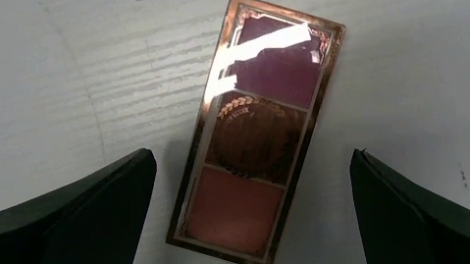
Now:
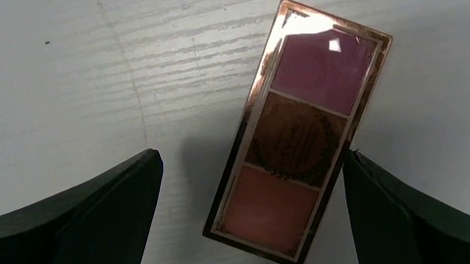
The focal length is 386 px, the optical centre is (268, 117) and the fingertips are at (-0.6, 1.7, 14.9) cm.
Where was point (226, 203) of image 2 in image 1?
[187, 208]
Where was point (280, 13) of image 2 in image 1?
[231, 8]
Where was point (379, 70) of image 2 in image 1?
[334, 60]
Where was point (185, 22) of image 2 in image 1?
[137, 23]
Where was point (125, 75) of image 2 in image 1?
[77, 81]
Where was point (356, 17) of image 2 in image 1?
[309, 9]
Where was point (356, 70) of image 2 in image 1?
[312, 62]
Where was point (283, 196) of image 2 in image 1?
[246, 196]
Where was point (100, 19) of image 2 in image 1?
[48, 25]
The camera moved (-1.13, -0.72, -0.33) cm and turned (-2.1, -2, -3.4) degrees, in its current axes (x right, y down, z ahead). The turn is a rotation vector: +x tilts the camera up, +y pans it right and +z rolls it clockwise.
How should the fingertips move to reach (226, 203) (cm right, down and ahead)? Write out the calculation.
Match in image 1: (187, 208)
Lens distortion: small
Without the rotation = (187, 208) rotated by (2.1, 2, 3.4) degrees = (197, 188)
Parallax in x = 197 − 226 = -29 px
Pixels from centre = 197 − 268 = -71 px
Depth = (focal length × move right − pixels from centre × move ahead) ÷ parallax = (386 × (-1.13) − (-71) × (-0.33)) ÷ (-29) = (-436.18 − 23.43) ÷ (-29) = -459.61 ÷ (-29) = 15.8 cm
Right of the camera = (x − centre x) × depth ÷ focal length = (226 − 268) × 15.8 ÷ 386 = -1.7 cm
Down from the camera = (y − centre y) × depth ÷ focal length = (203 − 117) × 15.8 ÷ 386 = 3.5 cm
From the fingertips = (right, down, depth) − fingertips = (-1.7, 3.5, 15.8) − (-0.6, 1.7, 14.9) = (-1.1, 1.8, 0.9) cm
Is that point where the fingertips would close? no
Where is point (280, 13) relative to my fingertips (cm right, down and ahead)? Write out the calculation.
Match in image 1: (231, 8)
Lens distortion: small
Without the rotation = (231, 8) rotated by (2.1, 2, 3.4) degrees = (251, -9)
Parallax in x = 251 − 280 = -29 px
Pixels from centre = 251 − 268 = -17 px
Depth = (focal length × move right − pixels from centre × move ahead) ÷ parallax = (386 × (-1.13) − (-17) × (-0.33)) ÷ (-29) = (-436.18 − 5.61) ÷ (-29) = -441.79 ÷ (-29) = 15.2 cm
Right of the camera = (x − centre x) × depth ÷ focal length = (280 − 268) × 15.2 ÷ 386 = 0.5 cm
Down from the camera = (y − centre y) × depth ÷ focal length = (13 − 117) × 15.2 ÷ 386 = -4.1 cm
From the fingertips = (right, down, depth) − fingertips = (0.5, -4.1, 15.2) − (-0.6, 1.7, 14.9) = (1.1, -5.8, 0.3) cm
Is that point where the fingertips would close? no
